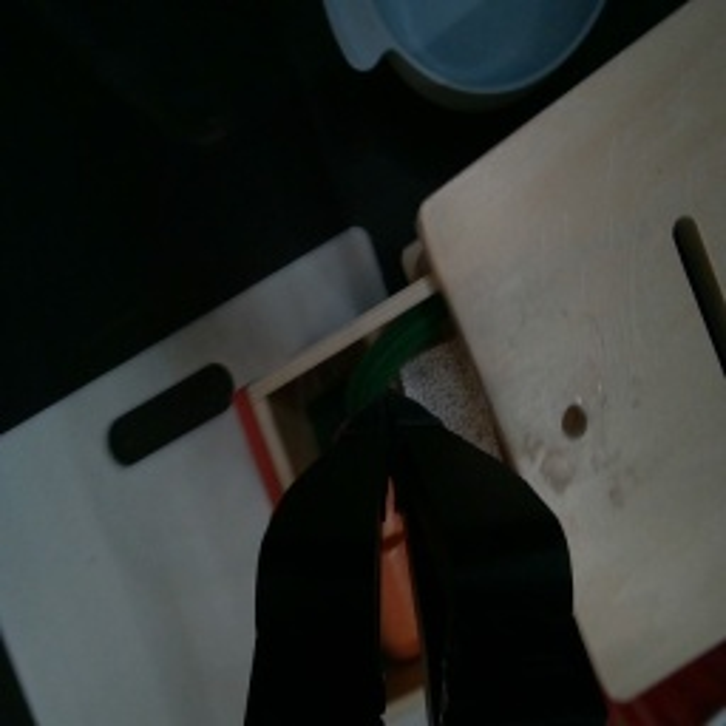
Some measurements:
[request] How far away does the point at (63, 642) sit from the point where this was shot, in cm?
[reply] 27.6 centimetres
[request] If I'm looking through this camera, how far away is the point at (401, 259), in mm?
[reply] 256 millimetres
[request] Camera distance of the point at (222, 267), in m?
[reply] 0.260 metres
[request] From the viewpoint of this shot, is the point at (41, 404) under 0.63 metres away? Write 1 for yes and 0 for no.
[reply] 1
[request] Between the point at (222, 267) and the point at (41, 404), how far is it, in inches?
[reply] 5.0 inches
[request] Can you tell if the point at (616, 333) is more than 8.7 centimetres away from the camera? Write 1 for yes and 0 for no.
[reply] 1
